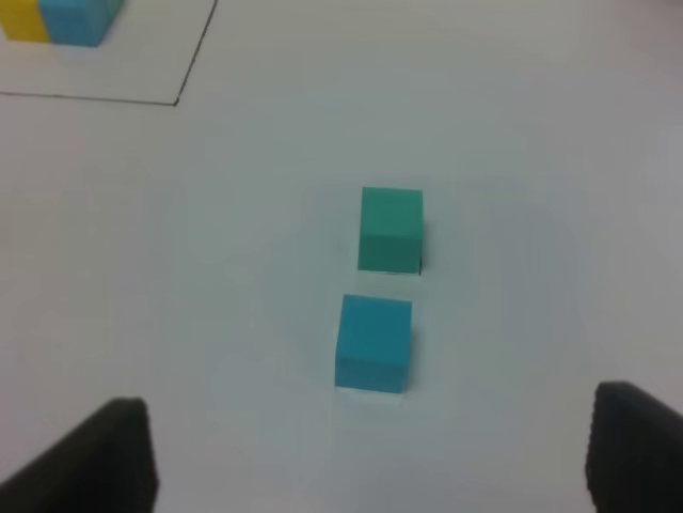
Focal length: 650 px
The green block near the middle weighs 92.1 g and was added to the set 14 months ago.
> Figure out whether the point at (391, 420) or the point at (306, 123) is nearer the camera.
The point at (391, 420)
> Depth estimate for the point at (132, 260), please.
Around 0.431 metres
> I want to know how far the small plain blue cube at (372, 343) is from the camera.
Around 0.358 metres
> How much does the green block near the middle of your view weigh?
The green block weighs 92.1 g.
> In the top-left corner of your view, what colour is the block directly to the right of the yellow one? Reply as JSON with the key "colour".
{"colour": "blue"}
> Camera-to-small plain teal-green cube at (390, 227) range?
Around 0.410 metres
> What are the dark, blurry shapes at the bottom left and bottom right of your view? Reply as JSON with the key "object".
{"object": "gripper fingers"}
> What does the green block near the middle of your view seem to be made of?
It seems to be made of a hard material such as plastic or painted wood.
